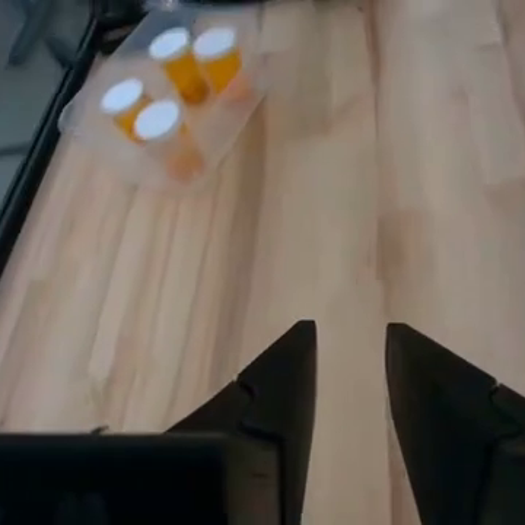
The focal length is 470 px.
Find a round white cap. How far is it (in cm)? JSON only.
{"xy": [123, 95], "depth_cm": 47.0}
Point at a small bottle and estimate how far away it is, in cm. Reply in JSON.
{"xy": [171, 50], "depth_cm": 49.3}
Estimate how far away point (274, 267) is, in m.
0.409
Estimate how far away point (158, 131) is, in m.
0.433
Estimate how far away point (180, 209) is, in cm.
46.6
